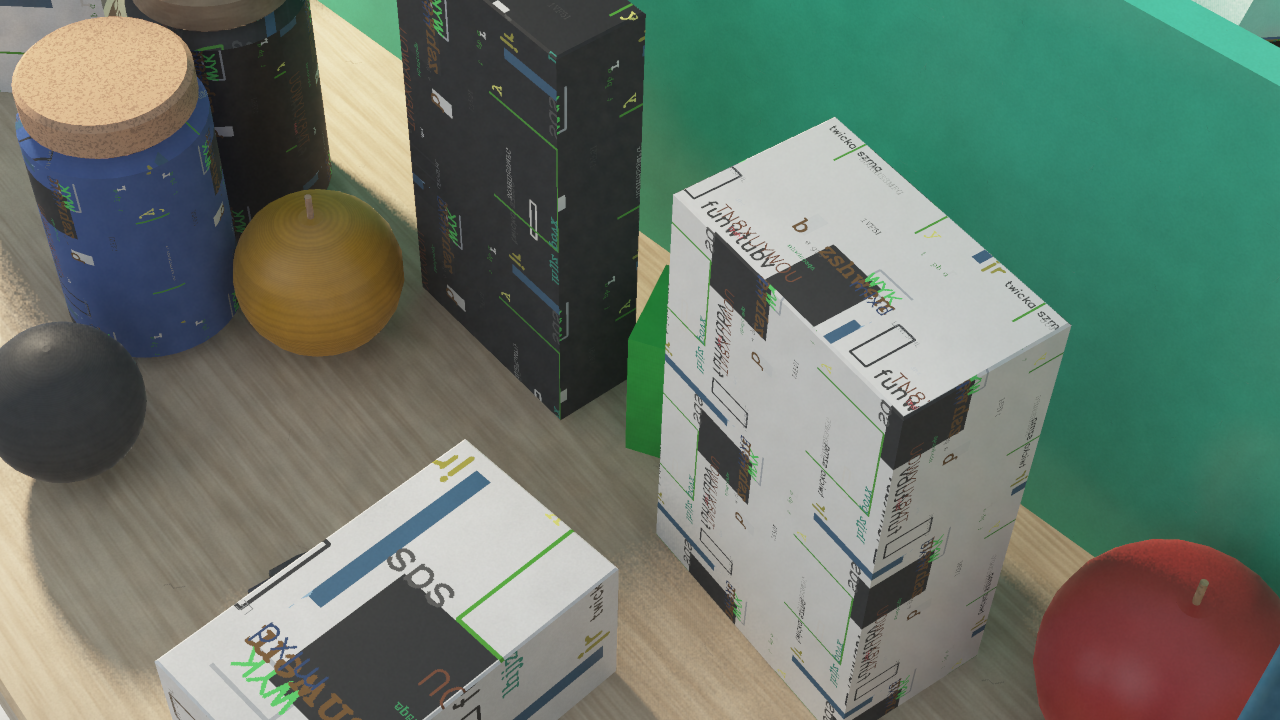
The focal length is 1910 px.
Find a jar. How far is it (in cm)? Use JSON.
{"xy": [128, 182], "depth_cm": 65.2}
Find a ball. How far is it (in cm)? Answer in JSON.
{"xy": [68, 402], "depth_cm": 64.6}
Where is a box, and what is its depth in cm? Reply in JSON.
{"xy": [530, 180], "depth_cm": 63.2}
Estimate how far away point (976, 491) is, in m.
0.555
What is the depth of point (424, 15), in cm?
63.5
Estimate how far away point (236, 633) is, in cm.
57.4
